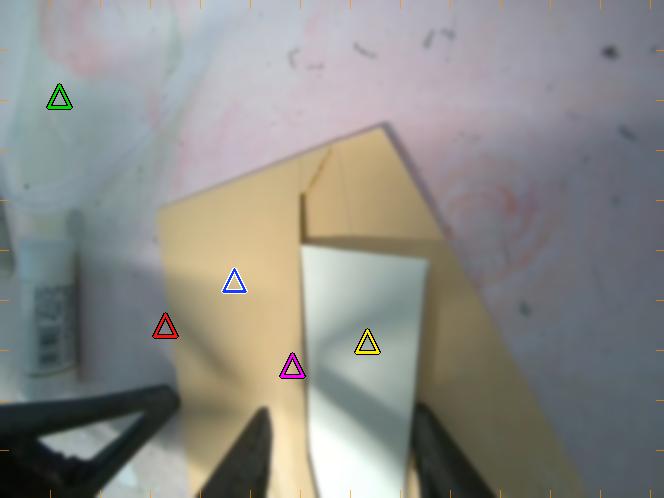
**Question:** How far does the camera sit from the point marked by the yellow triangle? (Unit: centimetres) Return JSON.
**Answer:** {"value_cm": 9.8}

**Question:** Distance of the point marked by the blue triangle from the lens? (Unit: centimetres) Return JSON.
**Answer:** {"value_cm": 13.0}

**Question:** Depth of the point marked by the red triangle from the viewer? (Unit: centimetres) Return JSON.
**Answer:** {"value_cm": 15.5}

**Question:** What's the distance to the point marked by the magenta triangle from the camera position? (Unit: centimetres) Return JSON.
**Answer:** {"value_cm": 11.5}

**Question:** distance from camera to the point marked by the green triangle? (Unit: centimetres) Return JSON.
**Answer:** {"value_cm": 20.2}

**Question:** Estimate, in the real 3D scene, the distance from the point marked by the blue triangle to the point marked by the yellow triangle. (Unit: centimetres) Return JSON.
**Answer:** {"value_cm": 6.8}

